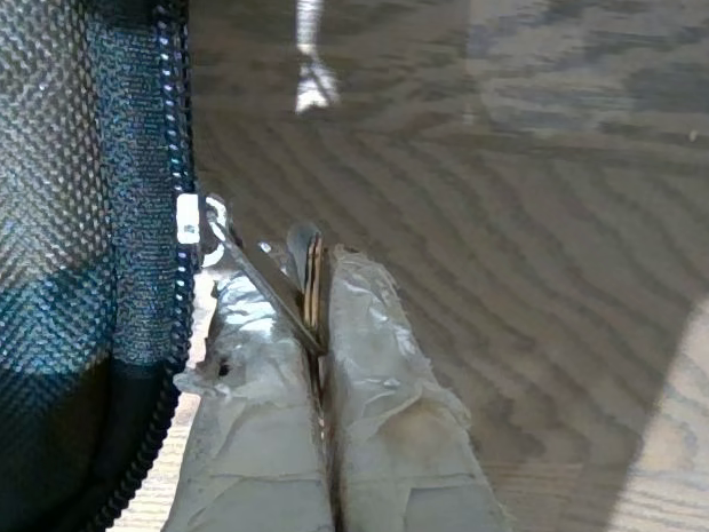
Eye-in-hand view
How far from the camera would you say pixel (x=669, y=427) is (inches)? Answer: 13.3
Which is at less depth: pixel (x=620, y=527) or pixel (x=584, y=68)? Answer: pixel (x=584, y=68)
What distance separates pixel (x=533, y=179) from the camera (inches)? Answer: 11.1
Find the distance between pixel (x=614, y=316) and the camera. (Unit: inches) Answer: 12.3
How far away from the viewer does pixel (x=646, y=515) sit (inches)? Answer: 14.3
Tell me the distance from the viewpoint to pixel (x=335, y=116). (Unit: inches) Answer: 10.4
